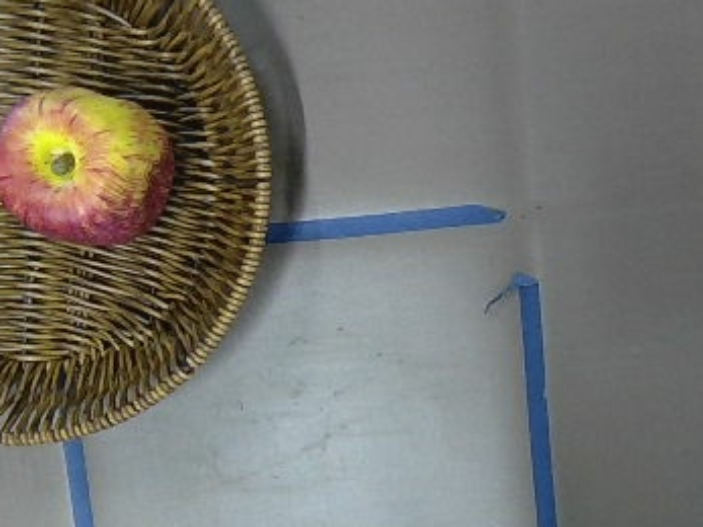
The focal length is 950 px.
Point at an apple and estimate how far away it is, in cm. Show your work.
Position in the image: (82, 159)
Edges: (60, 241), (101, 95)
Size in pixels = √((101 - 60)² + (241 - 95)²) = 152 px
Actual size ≈ 6.4 cm
Depth = focal length × actual size / size in pixels = 950 × 6.4 / 152 = 40.0 cm
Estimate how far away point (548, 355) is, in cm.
46.6
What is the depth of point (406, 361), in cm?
46.8
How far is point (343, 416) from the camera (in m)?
0.473
